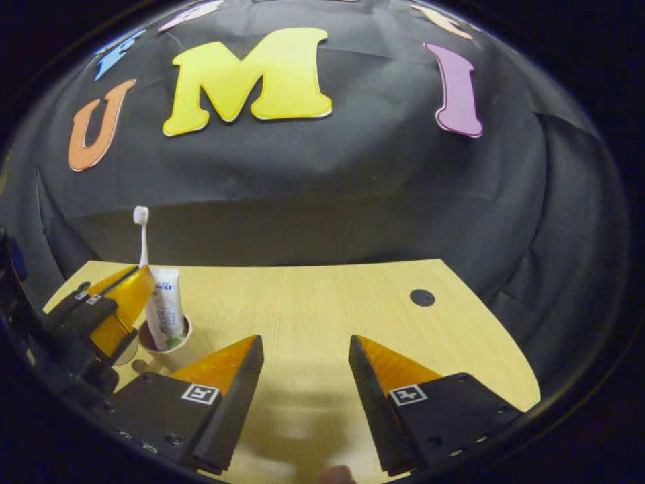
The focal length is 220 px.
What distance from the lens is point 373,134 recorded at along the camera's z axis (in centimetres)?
36.5

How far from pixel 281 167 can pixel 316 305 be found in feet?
0.98

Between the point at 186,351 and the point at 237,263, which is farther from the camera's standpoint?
the point at 237,263

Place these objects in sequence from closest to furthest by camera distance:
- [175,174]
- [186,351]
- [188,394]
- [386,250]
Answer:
[188,394] < [186,351] < [175,174] < [386,250]

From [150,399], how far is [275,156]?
42.3 cm

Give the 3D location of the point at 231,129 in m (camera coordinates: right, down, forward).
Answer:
(-0.166, -0.254, 0.353)

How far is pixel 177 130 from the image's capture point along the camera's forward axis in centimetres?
33.7

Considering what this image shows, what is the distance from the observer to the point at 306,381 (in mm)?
238

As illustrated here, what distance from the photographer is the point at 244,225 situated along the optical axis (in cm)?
45.0

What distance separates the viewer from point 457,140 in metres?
0.36

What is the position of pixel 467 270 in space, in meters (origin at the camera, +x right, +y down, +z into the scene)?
(0.445, 0.083, 0.563)

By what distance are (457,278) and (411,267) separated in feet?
0.42

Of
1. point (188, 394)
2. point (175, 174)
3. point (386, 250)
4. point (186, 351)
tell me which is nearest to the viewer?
point (188, 394)

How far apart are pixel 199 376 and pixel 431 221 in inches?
21.02

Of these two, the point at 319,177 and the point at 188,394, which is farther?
the point at 319,177

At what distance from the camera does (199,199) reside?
40.6 cm

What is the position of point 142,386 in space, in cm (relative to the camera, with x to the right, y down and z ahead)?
(-7.3, 6.6, 4.7)

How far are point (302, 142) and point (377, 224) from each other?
24.7cm

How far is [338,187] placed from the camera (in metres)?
0.42

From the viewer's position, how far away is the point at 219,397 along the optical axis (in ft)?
0.19

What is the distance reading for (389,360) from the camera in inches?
4.01

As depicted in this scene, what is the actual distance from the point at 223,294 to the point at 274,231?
0.611ft
